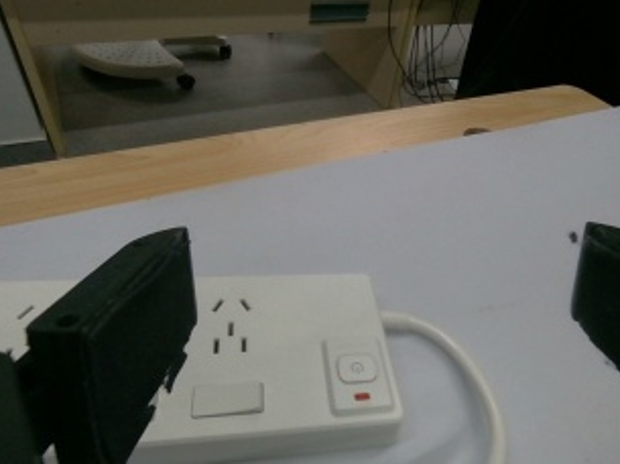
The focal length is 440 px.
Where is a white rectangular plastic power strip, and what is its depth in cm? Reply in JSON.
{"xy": [285, 389], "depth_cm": 19.6}
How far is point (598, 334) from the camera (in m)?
0.09
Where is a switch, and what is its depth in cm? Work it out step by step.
Pixel: (222, 399)
Opposite edges: (195, 402), (264, 396)
Size in the image = √((264 − 195)² + (402 − 396)²) = 69 px
True size ≈ 2.9 cm
Depth = focal length × true size / size in the image = 440 × 2.9 / 69 = 18.5 cm
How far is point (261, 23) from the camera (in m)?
1.35
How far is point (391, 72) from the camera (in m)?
1.69
